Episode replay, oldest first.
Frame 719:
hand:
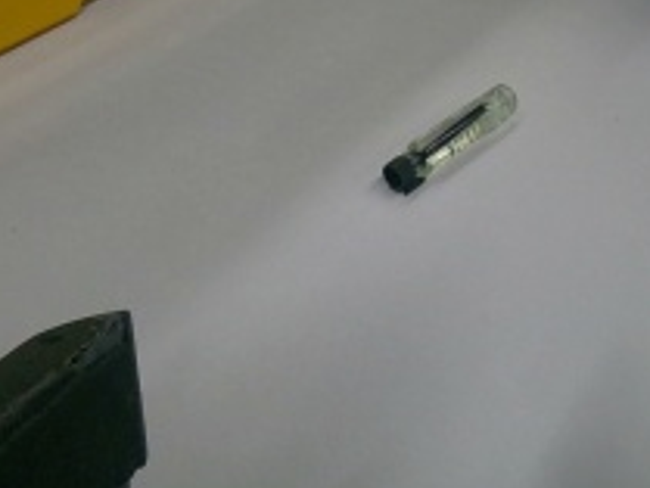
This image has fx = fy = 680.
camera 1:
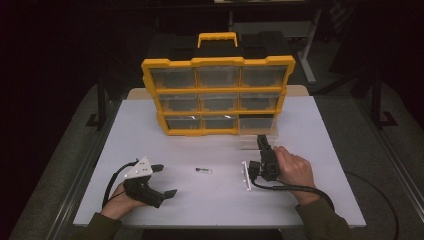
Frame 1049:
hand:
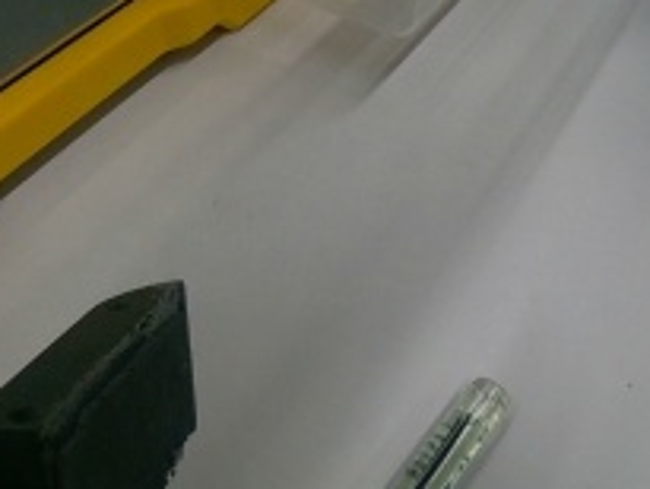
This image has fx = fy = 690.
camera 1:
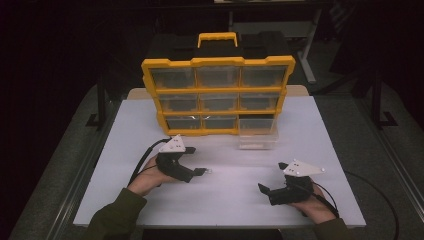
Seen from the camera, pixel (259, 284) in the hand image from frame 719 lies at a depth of 170 mm.
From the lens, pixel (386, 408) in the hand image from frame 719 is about 147 mm away.
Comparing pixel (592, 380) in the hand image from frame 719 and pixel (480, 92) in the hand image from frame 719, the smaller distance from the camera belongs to pixel (592, 380) in the hand image from frame 719.
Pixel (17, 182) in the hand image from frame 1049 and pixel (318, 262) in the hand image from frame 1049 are 94 mm apart.
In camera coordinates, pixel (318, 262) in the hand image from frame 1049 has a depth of 195 mm.
